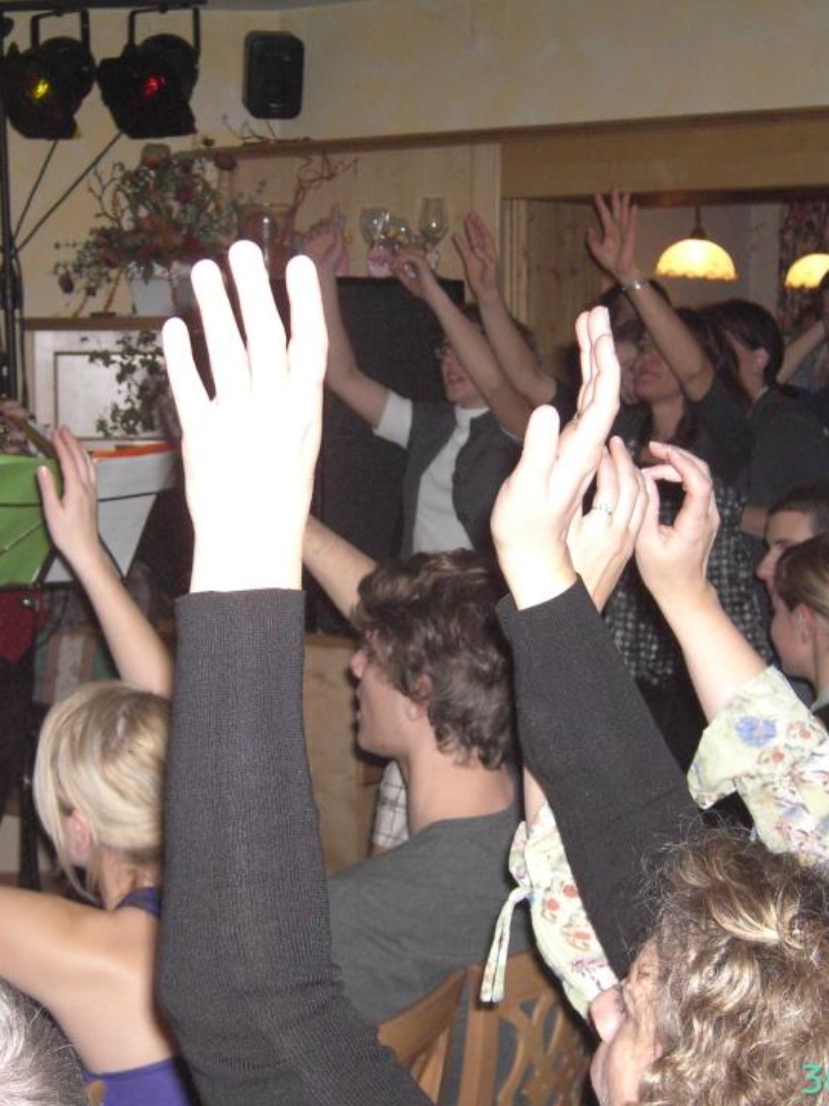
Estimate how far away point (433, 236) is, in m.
5.863
